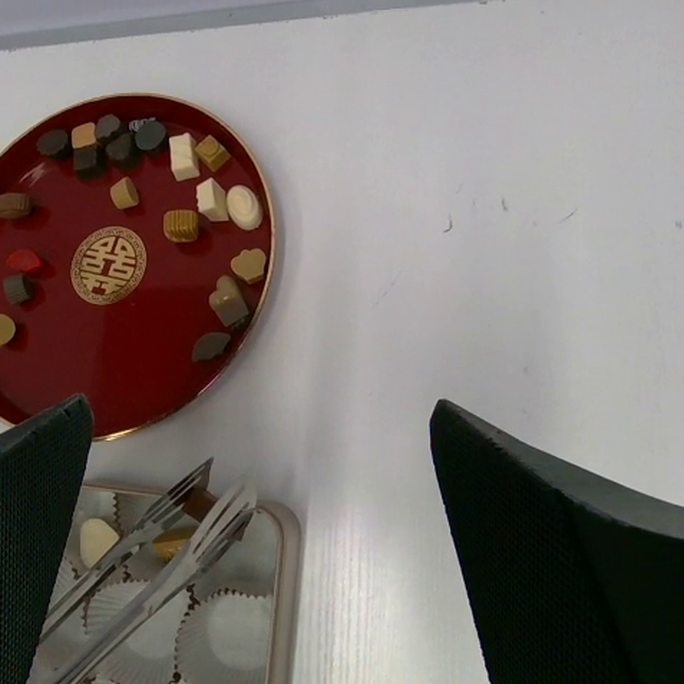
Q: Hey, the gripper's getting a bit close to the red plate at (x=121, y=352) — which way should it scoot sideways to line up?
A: Left.
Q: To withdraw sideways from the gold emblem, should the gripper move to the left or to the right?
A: Right.
